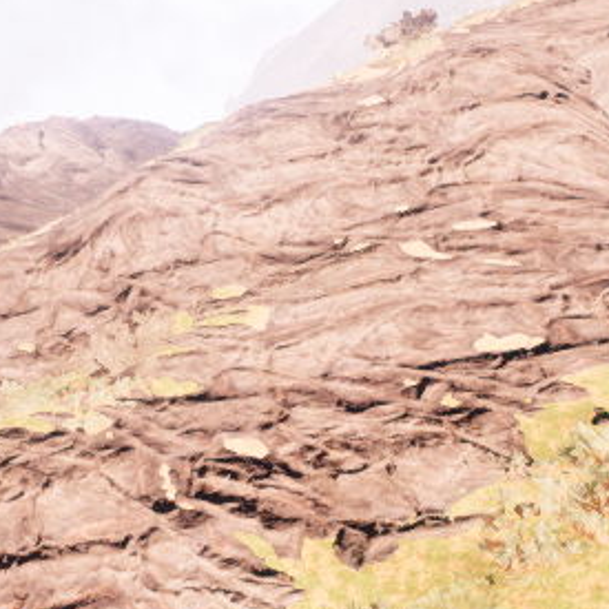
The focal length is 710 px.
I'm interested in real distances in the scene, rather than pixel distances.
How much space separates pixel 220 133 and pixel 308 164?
2.07 metres

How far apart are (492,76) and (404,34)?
152 inches

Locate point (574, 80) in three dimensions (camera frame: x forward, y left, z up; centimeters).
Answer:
(1168, -385, 328)

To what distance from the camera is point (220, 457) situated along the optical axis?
6.30 meters

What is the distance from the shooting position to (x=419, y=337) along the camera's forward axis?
289 inches

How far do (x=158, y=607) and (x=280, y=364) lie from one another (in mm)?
2940

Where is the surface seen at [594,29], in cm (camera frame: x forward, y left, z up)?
(1335, -469, 458)

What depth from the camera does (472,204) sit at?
9608mm

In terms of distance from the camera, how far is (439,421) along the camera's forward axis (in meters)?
6.28

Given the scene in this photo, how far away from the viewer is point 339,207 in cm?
1043

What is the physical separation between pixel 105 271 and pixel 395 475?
6205 millimetres

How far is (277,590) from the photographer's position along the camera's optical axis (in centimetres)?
509

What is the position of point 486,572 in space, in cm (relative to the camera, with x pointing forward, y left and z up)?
(473, -111, -171)

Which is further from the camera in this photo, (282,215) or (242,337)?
(282,215)

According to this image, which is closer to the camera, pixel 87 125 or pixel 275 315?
pixel 275 315

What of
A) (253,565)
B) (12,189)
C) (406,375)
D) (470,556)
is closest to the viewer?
(470,556)

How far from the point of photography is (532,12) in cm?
1484

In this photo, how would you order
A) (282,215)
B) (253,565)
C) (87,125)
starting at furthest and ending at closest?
(87,125), (282,215), (253,565)

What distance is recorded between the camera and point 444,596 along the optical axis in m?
4.28

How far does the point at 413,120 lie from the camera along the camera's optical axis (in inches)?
450

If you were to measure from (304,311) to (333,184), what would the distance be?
3.27m

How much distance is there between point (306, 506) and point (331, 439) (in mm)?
767

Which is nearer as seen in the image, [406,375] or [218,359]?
[406,375]
